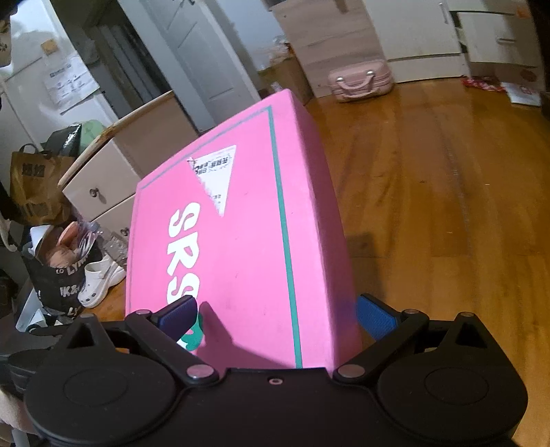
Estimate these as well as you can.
Order point [395, 189] and point [218, 272] by distance to the camera: which is closest? -> point [218, 272]
Order point [352, 189] and point [302, 341] by distance to the camera: which is closest? -> point [302, 341]
Order point [311, 264] and point [416, 290] by distance to the camera: which is closest? -> point [311, 264]
In the actual world, point [302, 341] is how far from point [218, 272] (cm)? -> 6.1 centimetres
